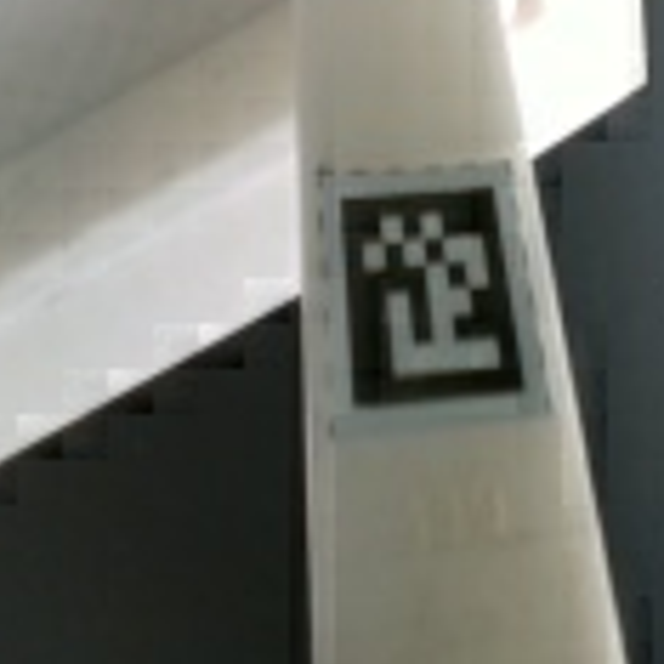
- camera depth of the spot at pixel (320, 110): 4.1 inches
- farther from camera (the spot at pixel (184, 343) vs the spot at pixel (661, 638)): The spot at pixel (661, 638)
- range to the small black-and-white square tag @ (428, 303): 3.6 inches
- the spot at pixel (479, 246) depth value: 3.7 inches
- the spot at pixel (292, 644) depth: 12.3 inches
